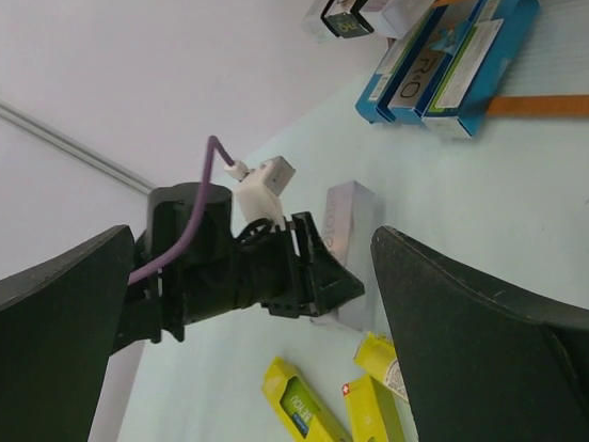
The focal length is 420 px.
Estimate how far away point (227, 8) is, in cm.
67.8
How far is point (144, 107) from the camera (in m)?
0.883
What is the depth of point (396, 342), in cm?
12.5
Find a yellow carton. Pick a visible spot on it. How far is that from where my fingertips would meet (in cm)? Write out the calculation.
Where the fingertips would meet: at (251, 235), depth: about 14.9 cm
Yellow carton: at (303, 412), depth: about 45.3 cm
Forward = object depth - fingertip depth = 45.3 - 14.9 = 30.4 cm
Right of the fingertips: about 5.5 cm
Down from the fingertips: about 22.9 cm
Straight-line distance = sqrt(forward^2 + right^2 + down^2) = sqrt(30.4^2 + 5.5^2 + 22.9^2) = 38.5 cm
